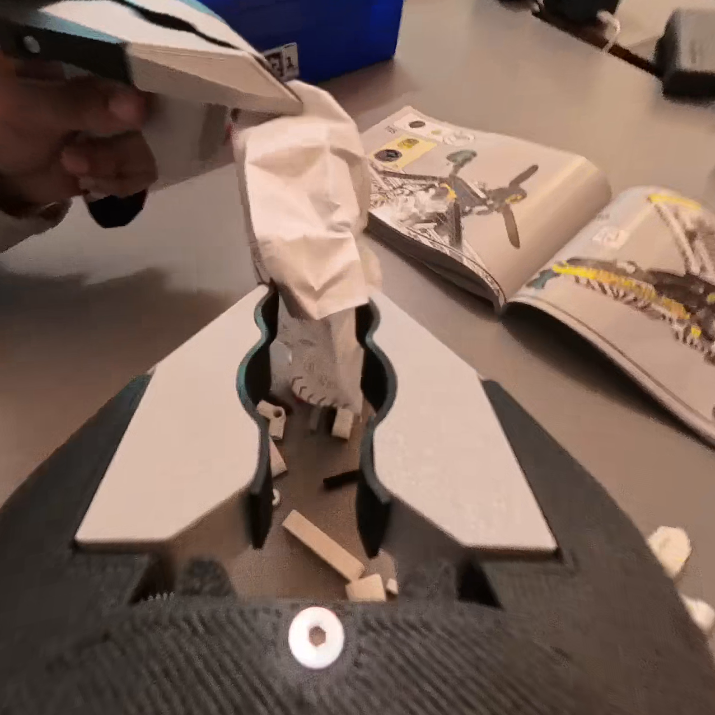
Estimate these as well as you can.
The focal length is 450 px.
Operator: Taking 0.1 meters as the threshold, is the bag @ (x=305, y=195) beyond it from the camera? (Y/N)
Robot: Y.
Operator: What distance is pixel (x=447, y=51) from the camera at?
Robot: 44.8 centimeters.
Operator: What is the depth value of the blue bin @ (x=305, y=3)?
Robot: 35.1 centimeters.
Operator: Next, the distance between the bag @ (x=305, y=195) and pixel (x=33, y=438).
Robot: 20.5 centimeters.
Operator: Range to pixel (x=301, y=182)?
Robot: 14.2 centimeters.
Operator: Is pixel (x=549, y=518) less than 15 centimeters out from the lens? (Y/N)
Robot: Y.
